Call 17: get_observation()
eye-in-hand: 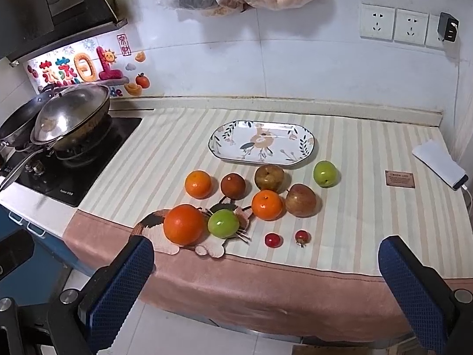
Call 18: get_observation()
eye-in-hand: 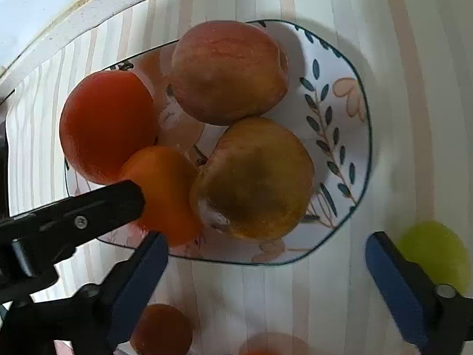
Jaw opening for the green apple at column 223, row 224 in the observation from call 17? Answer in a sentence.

I'd estimate 0.063 m.

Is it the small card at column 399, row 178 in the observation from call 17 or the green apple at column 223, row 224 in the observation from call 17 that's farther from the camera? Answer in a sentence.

The small card is deeper.

